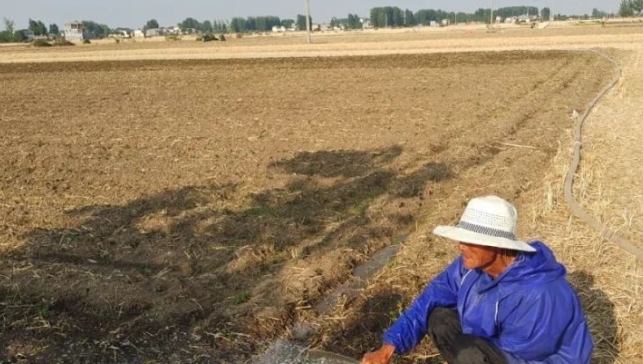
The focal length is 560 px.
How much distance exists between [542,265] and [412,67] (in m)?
21.7

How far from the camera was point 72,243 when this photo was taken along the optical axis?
228 inches

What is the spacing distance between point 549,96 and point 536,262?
43.1 ft

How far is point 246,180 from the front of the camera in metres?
7.75

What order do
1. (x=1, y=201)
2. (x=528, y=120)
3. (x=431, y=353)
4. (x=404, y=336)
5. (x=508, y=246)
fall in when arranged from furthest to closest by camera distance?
(x=528, y=120) > (x=1, y=201) > (x=431, y=353) > (x=404, y=336) > (x=508, y=246)

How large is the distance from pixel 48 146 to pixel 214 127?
118 inches

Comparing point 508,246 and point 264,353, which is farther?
point 264,353

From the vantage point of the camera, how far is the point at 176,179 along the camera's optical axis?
25.8 feet

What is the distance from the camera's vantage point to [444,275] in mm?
3035

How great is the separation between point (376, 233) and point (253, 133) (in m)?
5.48

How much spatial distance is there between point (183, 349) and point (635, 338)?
10.1ft

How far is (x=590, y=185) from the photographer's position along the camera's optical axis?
21.3 ft

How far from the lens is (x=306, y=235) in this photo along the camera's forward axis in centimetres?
591

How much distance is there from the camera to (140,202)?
6.94 metres

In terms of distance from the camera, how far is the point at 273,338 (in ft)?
13.6

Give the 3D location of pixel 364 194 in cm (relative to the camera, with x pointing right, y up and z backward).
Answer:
(55, -16, -716)

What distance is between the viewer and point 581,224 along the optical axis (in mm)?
5371

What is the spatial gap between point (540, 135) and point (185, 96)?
10.8 meters

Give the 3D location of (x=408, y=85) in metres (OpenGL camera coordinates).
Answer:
(2.74, 3.04, -17.53)

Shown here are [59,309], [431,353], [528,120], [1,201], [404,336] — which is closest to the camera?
[404,336]

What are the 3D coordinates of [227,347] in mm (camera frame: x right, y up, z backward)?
(-663, -1175, -4029)

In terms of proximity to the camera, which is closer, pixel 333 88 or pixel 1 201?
pixel 1 201

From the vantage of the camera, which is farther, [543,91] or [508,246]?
[543,91]
